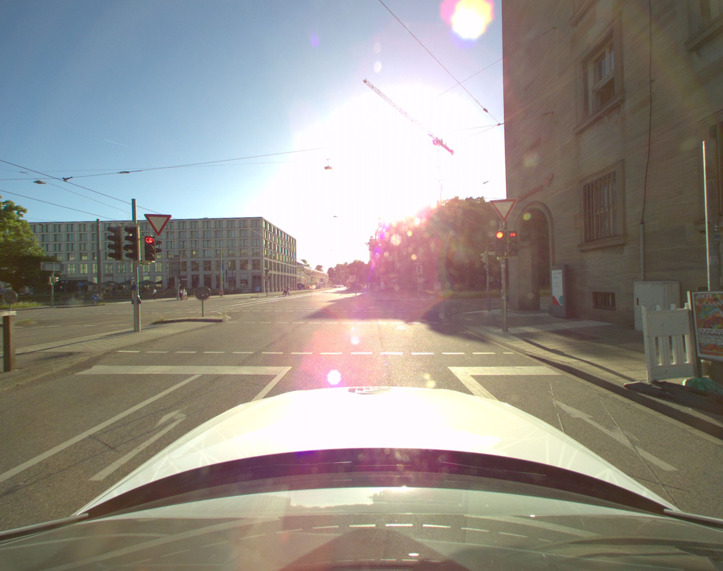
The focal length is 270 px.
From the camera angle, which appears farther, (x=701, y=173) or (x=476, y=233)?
(x=476, y=233)

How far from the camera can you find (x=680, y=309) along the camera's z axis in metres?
3.70

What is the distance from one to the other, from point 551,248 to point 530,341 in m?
5.93

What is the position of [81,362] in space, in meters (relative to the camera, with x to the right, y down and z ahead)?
(-5.92, 1.60, 5.62)

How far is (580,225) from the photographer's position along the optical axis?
9.46 metres

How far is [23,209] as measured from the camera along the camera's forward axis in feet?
138

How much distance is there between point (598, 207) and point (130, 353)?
45.4ft

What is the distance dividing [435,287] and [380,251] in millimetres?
11690

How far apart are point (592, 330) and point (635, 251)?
249 cm

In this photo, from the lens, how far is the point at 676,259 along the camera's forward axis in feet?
21.5

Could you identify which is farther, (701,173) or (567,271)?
(567,271)

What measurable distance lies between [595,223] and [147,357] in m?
13.1

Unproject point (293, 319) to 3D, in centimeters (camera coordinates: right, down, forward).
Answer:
(-342, 162, 1259)

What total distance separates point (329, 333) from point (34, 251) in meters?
53.4

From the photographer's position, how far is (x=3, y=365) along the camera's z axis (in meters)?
5.29

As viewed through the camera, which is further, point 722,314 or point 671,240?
point 671,240

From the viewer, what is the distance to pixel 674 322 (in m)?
3.70

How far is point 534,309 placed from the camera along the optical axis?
44.2ft

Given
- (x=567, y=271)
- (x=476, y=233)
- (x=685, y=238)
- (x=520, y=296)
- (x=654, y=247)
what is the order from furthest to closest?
1. (x=476, y=233)
2. (x=520, y=296)
3. (x=567, y=271)
4. (x=654, y=247)
5. (x=685, y=238)

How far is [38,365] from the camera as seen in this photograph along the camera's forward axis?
524 centimetres

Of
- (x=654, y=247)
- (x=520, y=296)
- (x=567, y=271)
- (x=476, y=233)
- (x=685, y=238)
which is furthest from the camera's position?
(x=476, y=233)

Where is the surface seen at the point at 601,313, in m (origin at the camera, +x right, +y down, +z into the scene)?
(7.56, 0.94, 8.70)

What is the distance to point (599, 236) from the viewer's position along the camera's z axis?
8768 mm
